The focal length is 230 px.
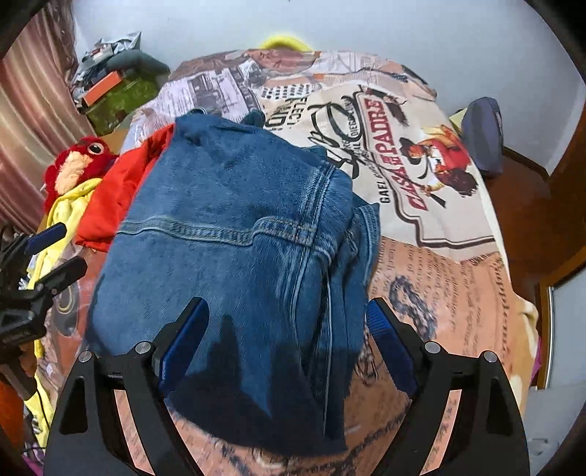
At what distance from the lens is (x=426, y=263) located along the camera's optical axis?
208 mm

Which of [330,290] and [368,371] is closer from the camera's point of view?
[330,290]

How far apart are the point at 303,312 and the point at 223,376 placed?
0.058 meters

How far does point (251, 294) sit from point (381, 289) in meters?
0.143

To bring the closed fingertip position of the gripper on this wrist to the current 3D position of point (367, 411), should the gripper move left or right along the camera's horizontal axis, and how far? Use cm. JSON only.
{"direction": "right", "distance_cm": 6.6}

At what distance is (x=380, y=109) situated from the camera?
337 mm

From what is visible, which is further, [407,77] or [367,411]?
[407,77]

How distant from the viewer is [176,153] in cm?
20.1

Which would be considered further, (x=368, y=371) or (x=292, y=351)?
(x=368, y=371)

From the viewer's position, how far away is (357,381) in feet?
0.517

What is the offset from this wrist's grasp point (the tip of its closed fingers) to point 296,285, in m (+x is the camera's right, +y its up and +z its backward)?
(0.005, 0.012, 0.005)

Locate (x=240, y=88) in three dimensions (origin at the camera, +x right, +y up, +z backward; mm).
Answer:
(-107, 360, -436)

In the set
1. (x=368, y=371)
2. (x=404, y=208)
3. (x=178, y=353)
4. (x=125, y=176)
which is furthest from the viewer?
(x=125, y=176)

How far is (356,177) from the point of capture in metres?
0.253

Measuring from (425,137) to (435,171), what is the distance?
7.5 centimetres

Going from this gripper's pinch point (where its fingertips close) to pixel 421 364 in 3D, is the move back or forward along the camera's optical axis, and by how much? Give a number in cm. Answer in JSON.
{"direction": "back", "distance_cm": 6.9}

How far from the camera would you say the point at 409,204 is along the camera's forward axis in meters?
0.246

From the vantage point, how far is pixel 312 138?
0.319m

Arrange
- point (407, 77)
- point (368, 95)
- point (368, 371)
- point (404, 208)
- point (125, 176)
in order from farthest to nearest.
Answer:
point (407, 77)
point (368, 95)
point (125, 176)
point (404, 208)
point (368, 371)

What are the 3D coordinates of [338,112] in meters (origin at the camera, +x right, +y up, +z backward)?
(0.091, 0.224, -0.337)

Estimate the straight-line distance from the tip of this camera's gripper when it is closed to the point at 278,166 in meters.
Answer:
0.098

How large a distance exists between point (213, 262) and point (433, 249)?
0.231 metres

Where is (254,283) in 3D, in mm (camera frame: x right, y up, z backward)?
(-18, -24, -125)

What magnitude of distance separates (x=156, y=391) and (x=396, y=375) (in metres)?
0.084

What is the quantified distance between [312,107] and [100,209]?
16.74 inches

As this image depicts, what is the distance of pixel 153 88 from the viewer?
120.0cm

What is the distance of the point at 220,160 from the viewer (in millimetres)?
178
